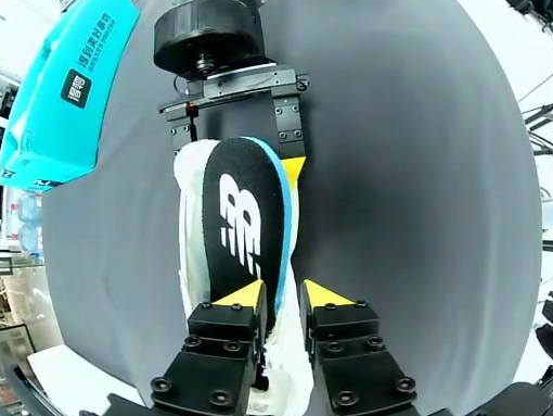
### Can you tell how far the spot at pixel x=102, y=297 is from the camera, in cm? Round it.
27cm

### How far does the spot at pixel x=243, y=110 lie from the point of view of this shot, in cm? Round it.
24cm

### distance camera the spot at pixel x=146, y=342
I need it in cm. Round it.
25cm

